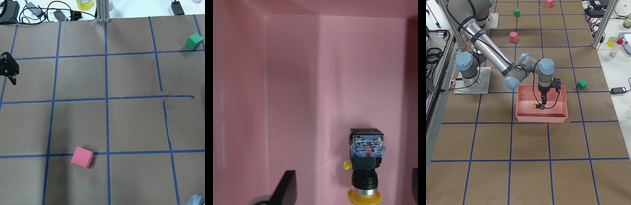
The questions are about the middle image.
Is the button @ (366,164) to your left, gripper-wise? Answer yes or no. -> no
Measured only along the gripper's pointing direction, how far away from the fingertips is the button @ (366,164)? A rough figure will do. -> approx. 3 centimetres
